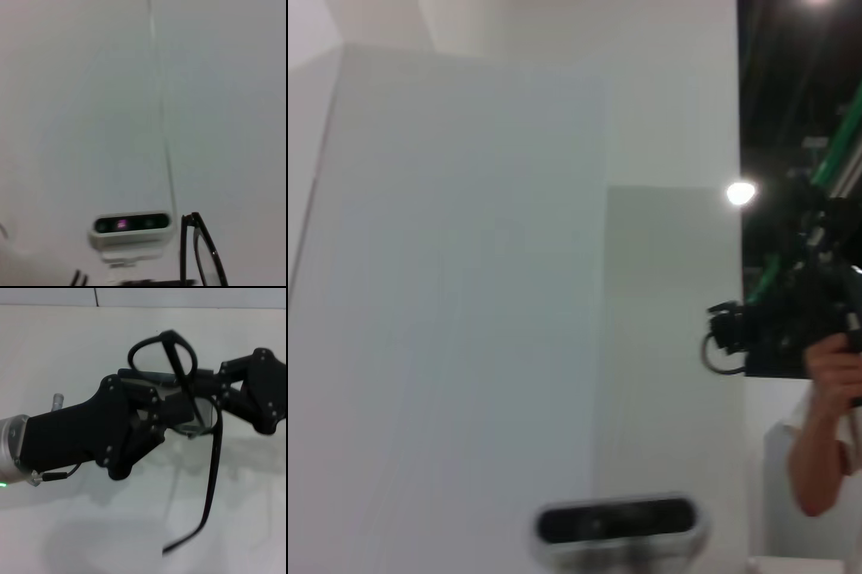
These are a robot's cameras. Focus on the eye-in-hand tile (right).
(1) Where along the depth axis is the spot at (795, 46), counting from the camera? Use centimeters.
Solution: 470.2 centimeters
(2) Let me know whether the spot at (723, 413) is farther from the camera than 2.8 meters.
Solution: nope
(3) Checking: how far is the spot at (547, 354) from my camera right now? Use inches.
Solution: 37.8 inches
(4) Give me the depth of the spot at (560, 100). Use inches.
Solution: 42.9 inches
